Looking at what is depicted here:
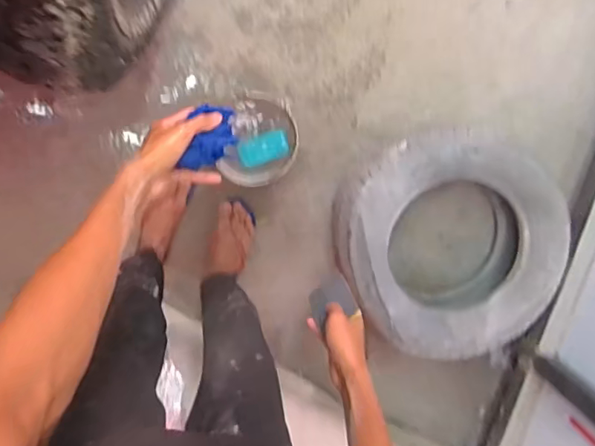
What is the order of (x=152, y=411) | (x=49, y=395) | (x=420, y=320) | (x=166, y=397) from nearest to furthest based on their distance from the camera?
(x=49, y=395) → (x=152, y=411) → (x=166, y=397) → (x=420, y=320)

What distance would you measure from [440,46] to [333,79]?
0.289 m

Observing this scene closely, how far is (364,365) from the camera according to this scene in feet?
2.270

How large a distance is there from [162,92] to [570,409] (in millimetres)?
1240

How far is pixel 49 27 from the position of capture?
0.570 metres

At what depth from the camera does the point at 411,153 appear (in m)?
1.204

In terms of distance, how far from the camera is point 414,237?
1476 millimetres

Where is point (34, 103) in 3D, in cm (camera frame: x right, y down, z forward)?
(-65.8, -29.8, 120.4)

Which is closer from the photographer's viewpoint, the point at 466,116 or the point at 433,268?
the point at 466,116

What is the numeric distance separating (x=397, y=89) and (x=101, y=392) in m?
0.997

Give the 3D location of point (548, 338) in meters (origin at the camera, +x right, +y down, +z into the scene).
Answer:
(0.637, 0.285, 1.414)

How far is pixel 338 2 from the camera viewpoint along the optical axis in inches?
48.69

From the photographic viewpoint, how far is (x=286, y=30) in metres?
1.252

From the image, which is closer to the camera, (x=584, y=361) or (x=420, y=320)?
(x=420, y=320)

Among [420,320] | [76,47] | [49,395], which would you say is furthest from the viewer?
[420,320]

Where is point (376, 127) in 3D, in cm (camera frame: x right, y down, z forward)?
(20.7, -25.6, 134.2)

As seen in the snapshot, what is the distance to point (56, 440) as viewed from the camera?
635 millimetres

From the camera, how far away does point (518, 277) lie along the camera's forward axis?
1.344 metres

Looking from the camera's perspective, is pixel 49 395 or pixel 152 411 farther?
pixel 152 411

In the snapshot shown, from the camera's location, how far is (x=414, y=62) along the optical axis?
4.279 ft

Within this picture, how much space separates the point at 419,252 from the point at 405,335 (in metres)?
0.264

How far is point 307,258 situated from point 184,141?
0.885m

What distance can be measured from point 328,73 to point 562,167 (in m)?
0.657
